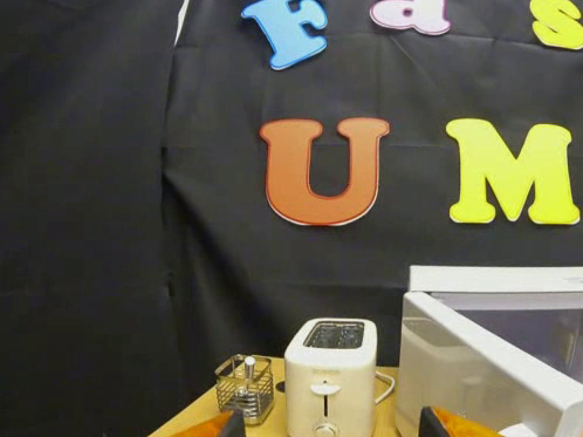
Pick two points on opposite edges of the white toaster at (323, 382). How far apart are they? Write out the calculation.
True size ~ 11.0 cm
Edge pixels: (286, 382), (375, 382)
Size in the image = 375 - 286 = 89 px
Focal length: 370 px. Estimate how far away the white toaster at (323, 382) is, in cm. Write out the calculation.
Distance = focal length * true size / size in the image = 370 * 11.0 / 89 = 45.7 cm
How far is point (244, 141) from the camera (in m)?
0.85
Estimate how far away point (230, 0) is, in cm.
83.9
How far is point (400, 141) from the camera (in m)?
0.84
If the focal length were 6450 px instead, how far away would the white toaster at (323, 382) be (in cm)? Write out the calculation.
Distance = focal length * true size / size in the image = 6450 * 11.0 / 89 = 797.2 cm
